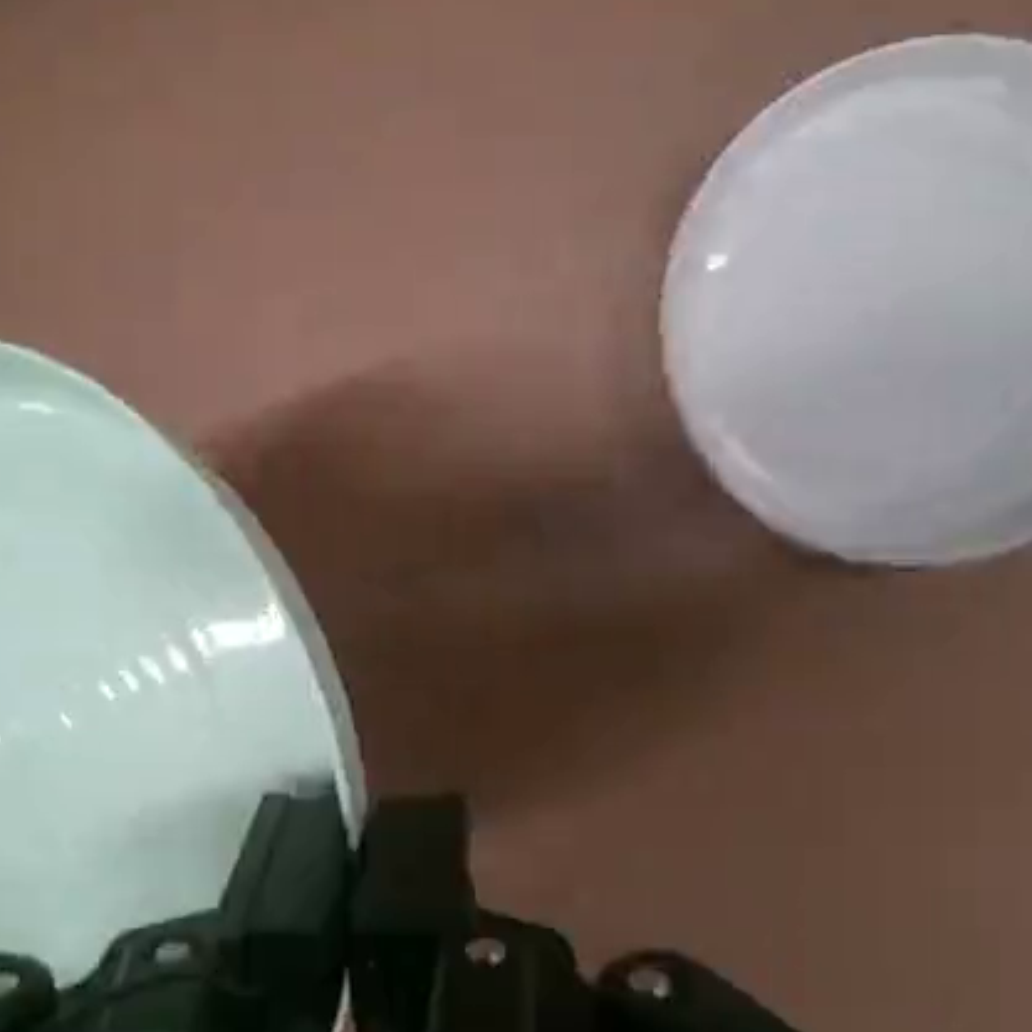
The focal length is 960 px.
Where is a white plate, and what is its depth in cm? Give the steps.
Pixel: (936, 303)
Edge pixels: (934, 38), (934, 563)
Size in the image = 563 - 38 = 525 px
Physical size ~ 18.4 cm
Distance from the camera = focal length * physical size / size in the image = 960 * 18.4 / 525 = 33.6 cm
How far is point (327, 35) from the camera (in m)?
0.368
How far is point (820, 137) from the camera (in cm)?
34.4
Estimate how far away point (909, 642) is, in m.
0.372
